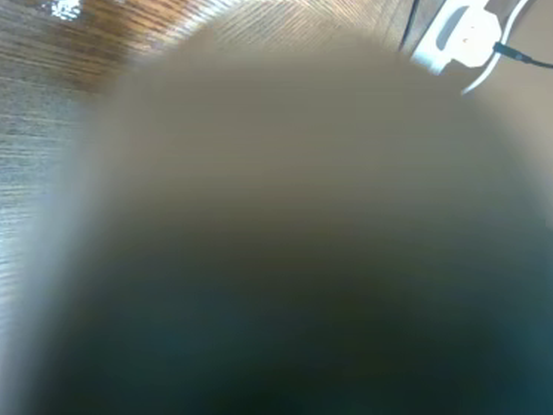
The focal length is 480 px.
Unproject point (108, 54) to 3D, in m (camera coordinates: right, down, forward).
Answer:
(-0.070, -0.064, 0.198)

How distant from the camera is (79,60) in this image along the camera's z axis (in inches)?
7.42

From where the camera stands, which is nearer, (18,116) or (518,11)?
(18,116)

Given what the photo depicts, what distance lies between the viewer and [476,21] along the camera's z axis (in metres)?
0.445

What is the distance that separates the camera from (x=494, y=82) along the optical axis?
2.627ft

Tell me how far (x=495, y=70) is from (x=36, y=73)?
78.9 centimetres

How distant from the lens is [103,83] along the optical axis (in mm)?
205

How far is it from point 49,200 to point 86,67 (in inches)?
2.70

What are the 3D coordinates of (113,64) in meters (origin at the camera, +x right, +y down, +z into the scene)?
(-0.070, -0.061, 0.203)

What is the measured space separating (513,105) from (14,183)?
0.790 m

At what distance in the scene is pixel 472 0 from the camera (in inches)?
18.52

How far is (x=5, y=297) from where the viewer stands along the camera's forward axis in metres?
0.240

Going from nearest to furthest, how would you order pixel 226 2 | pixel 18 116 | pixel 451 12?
pixel 18 116, pixel 226 2, pixel 451 12

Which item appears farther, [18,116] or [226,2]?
[226,2]

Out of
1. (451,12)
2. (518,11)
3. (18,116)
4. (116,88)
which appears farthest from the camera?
(518,11)

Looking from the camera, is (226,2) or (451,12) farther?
(451,12)

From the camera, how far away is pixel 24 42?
166 mm

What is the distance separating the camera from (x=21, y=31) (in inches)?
6.41

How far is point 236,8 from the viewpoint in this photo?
24.2 cm

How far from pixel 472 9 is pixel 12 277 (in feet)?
1.444

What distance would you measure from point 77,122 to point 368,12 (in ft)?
0.794

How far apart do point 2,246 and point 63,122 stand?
2.63 inches

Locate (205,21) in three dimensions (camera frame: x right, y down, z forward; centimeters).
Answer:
(-3.5, -9.0, 23.1)
